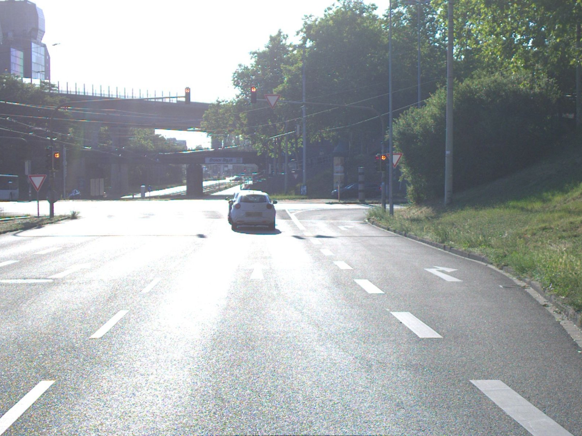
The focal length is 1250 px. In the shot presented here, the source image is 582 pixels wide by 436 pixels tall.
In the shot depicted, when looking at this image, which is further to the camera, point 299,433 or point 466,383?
point 466,383

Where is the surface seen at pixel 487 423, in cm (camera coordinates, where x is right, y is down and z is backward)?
(131, 135, -827)

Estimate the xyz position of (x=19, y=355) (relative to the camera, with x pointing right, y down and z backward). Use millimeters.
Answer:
(-2485, 1252, -11408)

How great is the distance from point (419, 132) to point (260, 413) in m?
56.8

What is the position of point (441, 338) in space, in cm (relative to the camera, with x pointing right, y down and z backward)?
(157, 125, -1302)

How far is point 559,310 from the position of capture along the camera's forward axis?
1644 cm

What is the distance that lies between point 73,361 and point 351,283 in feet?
31.8

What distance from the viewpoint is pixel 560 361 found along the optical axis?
1126 centimetres

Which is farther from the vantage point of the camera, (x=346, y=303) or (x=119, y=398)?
(x=346, y=303)

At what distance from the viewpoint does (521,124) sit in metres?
59.4

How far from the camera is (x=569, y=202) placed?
4384 centimetres

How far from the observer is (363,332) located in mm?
13523

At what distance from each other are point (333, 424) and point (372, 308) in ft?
26.9

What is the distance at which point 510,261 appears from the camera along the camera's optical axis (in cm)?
2681

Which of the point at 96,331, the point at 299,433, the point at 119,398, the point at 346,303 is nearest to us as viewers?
the point at 299,433

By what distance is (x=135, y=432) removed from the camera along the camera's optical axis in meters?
7.99

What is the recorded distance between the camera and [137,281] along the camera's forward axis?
20.7 m

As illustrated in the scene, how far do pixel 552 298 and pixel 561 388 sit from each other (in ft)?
29.8

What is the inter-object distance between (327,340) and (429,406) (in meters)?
3.89

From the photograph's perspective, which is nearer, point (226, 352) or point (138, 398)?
point (138, 398)

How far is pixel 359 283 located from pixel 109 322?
692 cm

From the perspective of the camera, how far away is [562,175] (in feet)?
174

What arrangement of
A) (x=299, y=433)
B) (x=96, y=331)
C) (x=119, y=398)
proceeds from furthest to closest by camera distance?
(x=96, y=331) → (x=119, y=398) → (x=299, y=433)
